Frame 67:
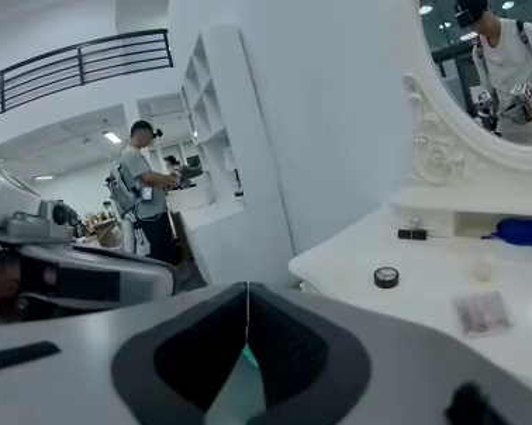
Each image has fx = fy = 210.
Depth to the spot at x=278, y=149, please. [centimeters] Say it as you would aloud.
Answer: One hundred twenty-two centimetres
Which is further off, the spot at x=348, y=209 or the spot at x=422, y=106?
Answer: The spot at x=348, y=209
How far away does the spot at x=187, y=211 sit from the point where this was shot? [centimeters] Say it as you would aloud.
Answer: One hundred fifty-six centimetres
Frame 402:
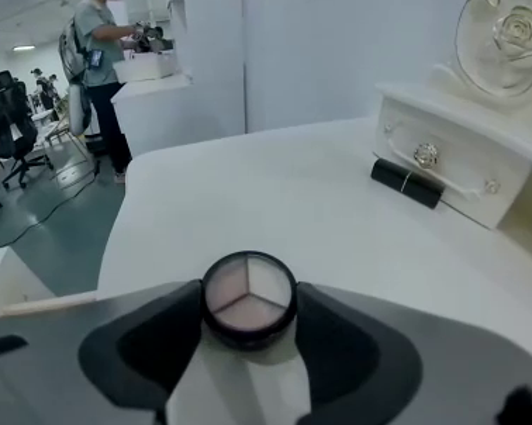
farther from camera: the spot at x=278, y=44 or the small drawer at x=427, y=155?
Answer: The spot at x=278, y=44
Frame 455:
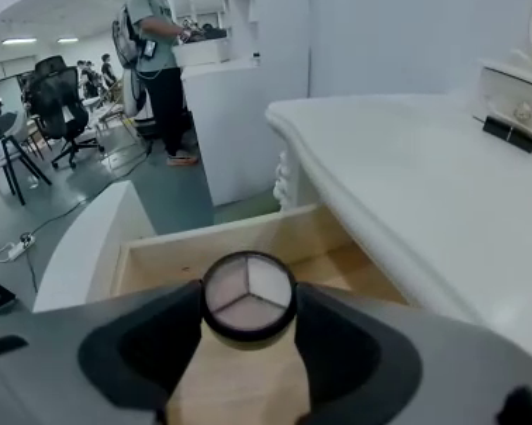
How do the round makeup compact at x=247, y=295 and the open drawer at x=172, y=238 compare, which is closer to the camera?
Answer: The round makeup compact
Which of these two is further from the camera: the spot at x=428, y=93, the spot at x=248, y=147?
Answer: The spot at x=248, y=147
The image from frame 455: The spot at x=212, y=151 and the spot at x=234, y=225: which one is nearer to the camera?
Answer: The spot at x=234, y=225
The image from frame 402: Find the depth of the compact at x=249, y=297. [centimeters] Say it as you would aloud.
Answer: Eleven centimetres
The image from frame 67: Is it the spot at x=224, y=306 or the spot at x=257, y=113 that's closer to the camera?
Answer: The spot at x=224, y=306
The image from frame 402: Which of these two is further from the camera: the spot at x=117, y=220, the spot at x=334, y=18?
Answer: The spot at x=334, y=18
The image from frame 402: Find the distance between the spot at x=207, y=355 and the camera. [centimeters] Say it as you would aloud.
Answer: Ten centimetres
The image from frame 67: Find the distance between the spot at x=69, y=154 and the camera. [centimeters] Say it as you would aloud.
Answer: Three hundred sixteen centimetres
